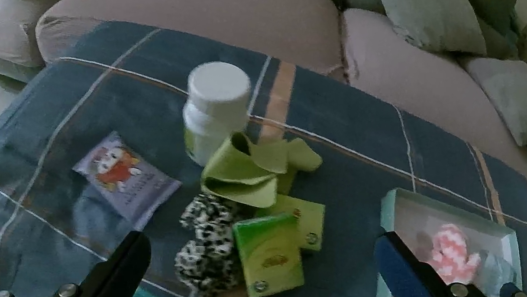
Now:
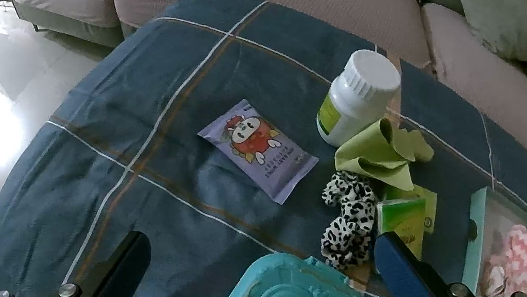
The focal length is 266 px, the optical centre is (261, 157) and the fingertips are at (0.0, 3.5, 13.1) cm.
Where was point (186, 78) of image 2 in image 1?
[66, 115]
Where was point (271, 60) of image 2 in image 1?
[146, 87]
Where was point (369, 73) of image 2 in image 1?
[206, 87]
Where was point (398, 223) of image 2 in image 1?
[258, 244]
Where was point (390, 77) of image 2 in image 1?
[236, 87]
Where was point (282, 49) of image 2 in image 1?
[158, 75]
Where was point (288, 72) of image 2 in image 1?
[161, 97]
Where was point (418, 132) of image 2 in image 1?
[301, 140]
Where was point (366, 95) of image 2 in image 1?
[207, 110]
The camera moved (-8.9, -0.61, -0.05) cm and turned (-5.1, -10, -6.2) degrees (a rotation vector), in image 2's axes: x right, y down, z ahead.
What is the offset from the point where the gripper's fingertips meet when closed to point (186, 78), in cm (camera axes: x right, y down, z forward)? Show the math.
Same point in image 1: (66, 115)
Lens distortion: too large to triangulate
Depth ≈ 27.1 cm
Right of the camera ≈ -8.0 cm
Down from the camera ≈ -8.5 cm
From the fingertips = (right, down, depth) - fingertips = (-8.0, -8.5, 27.1) - (0.0, 3.5, 13.1) = (-8.0, -12.0, 14.0) cm
Would closing now pinch that exact spot? no
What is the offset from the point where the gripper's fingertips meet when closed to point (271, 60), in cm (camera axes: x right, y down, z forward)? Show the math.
Same point in image 1: (146, 87)
Lens distortion: too large to triangulate
Depth ≈ 30.9 cm
Right of the camera ≈ 1.3 cm
Down from the camera ≈ -11.8 cm
From the fingertips = (right, down, depth) - fingertips = (1.3, -11.8, 30.9) - (0.0, 3.5, 13.1) = (1.3, -15.3, 17.8) cm
Would closing now pinch that exact spot? no
